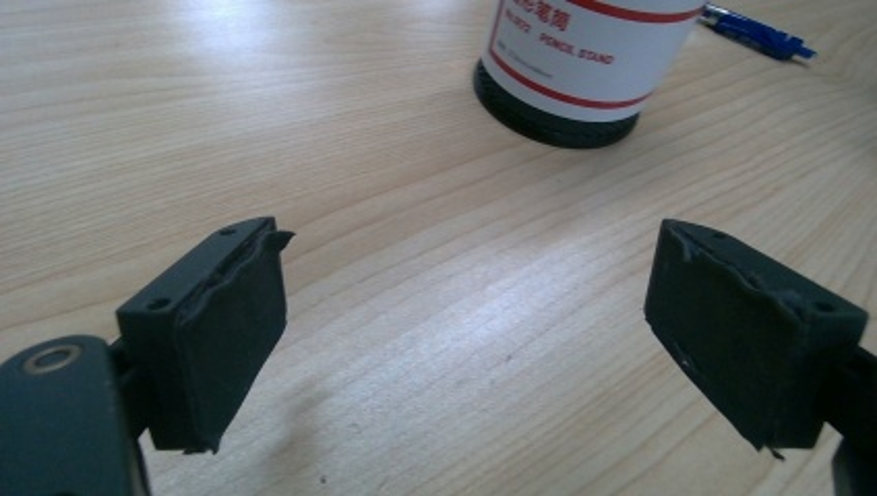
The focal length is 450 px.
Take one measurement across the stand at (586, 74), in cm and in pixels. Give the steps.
Physical size ≈ 8.2 cm
Endpoints: (474, 74), (662, 74)
Size in pixels = 662 − 474 = 188 px
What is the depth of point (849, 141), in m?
0.236
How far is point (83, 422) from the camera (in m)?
0.052
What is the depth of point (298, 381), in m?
0.127
